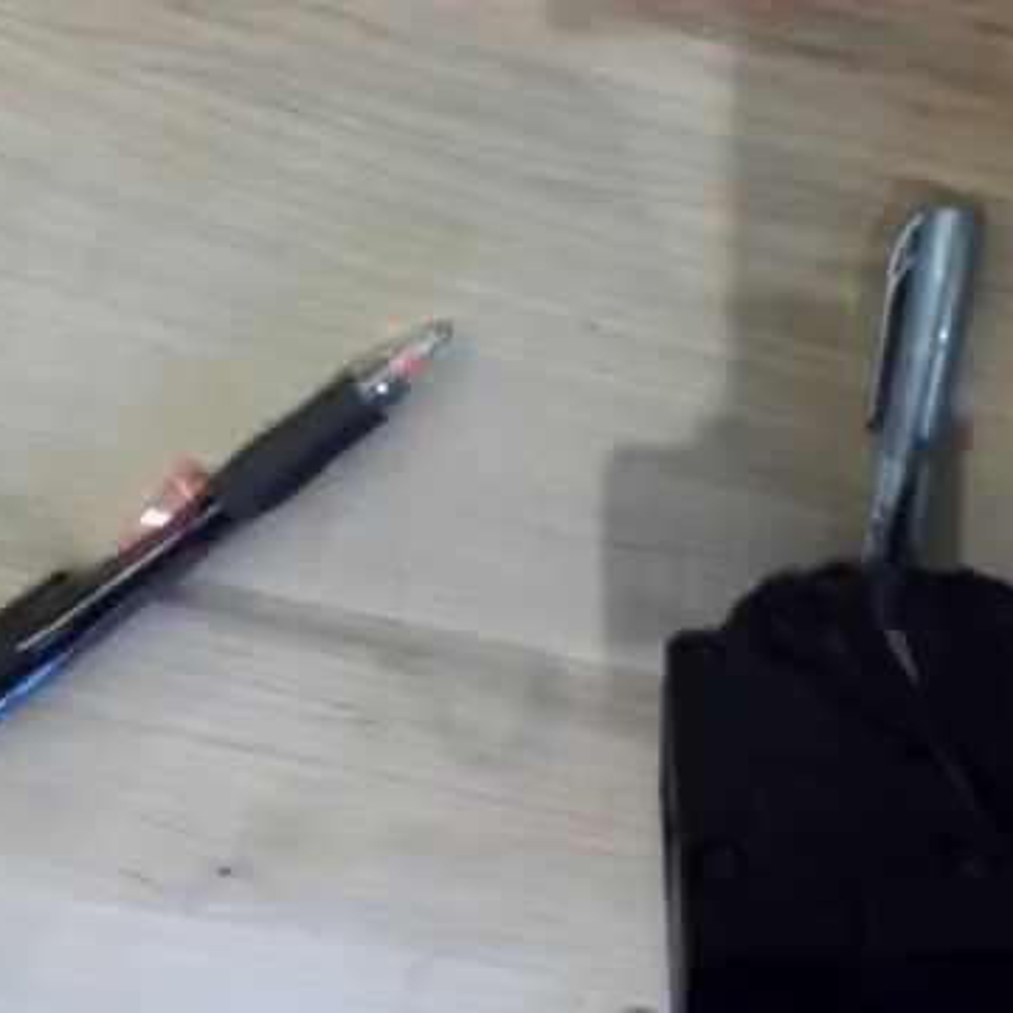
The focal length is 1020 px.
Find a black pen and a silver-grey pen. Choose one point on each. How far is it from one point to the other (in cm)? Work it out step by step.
Black pen: pixel (153, 536), depth ≈ 19.0 cm
Silver-grey pen: pixel (918, 336), depth ≈ 17.8 cm
Offset in the image plane ≈ 14.3 cm
Depth offset = 19.0 − 17.8 = 1.2 cm
Distance = √(offset in the image plane² + depth offset²) = √(14.3² + 1.2²) = 14.4 cm
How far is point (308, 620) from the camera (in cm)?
20.7
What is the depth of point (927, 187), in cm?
17.6
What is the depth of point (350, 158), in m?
0.171
